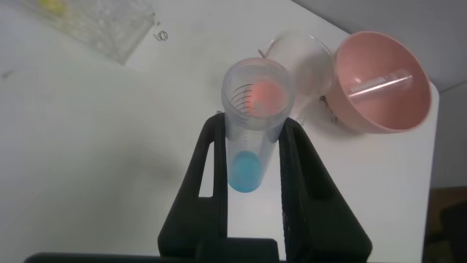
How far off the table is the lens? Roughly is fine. The camera is at 30 cm.
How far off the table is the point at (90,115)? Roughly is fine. Its height is 0 cm.
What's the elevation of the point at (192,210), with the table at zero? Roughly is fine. Its height is 21 cm.
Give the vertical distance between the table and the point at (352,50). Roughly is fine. It's 5 cm up.
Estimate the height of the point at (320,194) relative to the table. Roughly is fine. It's 22 cm up.
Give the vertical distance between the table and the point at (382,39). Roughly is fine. It's 7 cm up.
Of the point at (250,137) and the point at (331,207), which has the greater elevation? It's the point at (331,207).
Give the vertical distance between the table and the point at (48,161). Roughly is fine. It's 0 cm up.
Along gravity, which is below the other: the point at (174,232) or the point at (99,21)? It's the point at (99,21).
